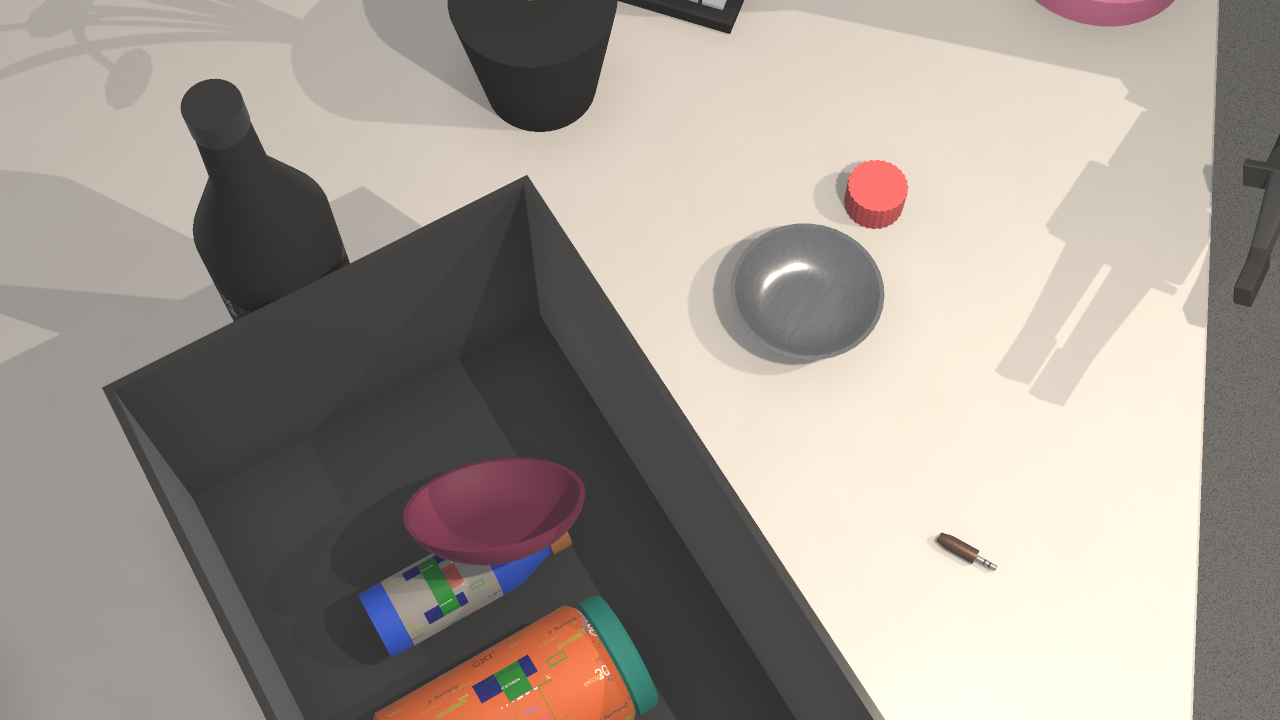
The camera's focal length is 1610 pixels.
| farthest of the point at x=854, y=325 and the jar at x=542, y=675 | point at x=854, y=325 |
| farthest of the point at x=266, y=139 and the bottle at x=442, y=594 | point at x=266, y=139 |
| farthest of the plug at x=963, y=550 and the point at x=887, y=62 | point at x=887, y=62 |
